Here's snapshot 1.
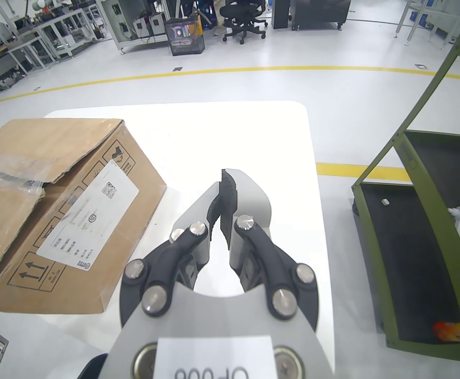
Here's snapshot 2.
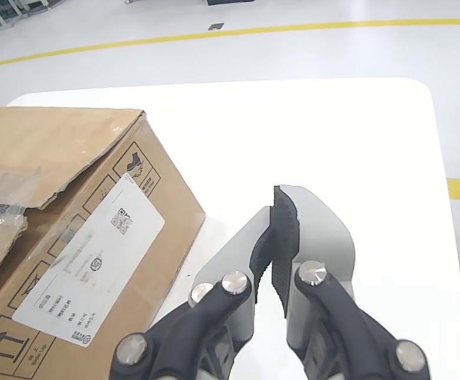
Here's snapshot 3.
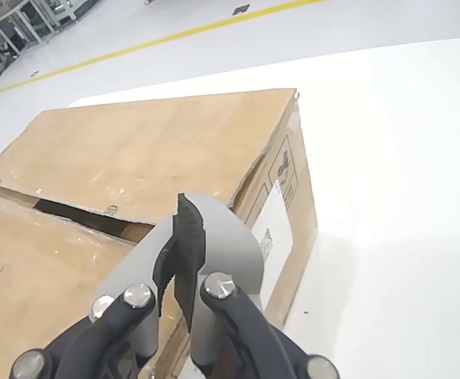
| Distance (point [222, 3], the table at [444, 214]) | 2.6 metres. |
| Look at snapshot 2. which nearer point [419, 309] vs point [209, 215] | Point [419, 309]. |
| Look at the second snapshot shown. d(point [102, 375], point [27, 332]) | 0.1 metres. |
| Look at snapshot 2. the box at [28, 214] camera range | 0.2 metres. |
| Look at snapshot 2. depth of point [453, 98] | 1.2 metres. |
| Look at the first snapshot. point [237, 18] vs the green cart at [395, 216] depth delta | 1.6 metres. |
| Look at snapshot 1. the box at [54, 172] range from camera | 0.2 metres. |
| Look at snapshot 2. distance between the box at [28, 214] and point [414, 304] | 0.3 metres. |
